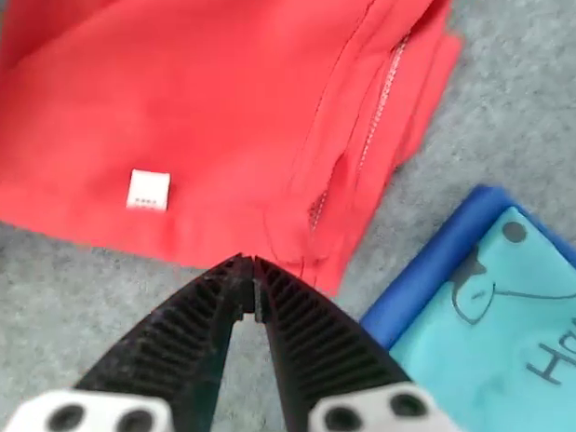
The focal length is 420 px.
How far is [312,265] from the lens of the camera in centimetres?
20.2

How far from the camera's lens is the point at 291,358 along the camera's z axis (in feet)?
0.302

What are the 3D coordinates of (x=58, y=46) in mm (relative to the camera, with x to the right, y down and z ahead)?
(-98, -72, 178)

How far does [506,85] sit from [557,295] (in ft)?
0.342

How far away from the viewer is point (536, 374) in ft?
0.723

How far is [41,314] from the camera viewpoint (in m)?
0.218

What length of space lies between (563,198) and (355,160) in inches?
4.51

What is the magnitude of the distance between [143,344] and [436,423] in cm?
6.0

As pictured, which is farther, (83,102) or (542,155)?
(542,155)

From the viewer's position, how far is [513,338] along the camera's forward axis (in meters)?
0.215

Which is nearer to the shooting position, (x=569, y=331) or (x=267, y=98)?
(x=267, y=98)

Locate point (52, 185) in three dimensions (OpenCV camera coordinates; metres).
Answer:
(-0.109, -0.014, 0.193)

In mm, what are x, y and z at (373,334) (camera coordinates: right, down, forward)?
(44, 61, 219)

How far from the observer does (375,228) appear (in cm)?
21.7

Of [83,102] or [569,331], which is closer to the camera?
[83,102]

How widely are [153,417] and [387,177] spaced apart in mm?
155

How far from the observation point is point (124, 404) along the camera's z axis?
75 millimetres

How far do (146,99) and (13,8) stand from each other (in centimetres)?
6.2

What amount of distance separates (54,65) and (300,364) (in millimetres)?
168

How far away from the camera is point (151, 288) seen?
218mm

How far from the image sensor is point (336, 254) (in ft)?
0.650
